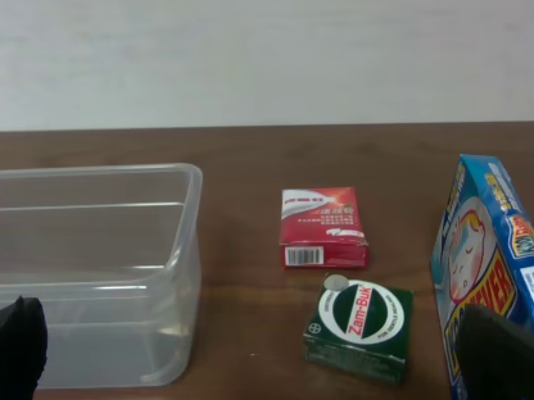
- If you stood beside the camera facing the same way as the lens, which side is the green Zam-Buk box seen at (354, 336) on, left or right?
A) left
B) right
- B
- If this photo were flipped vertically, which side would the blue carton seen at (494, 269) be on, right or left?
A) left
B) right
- B
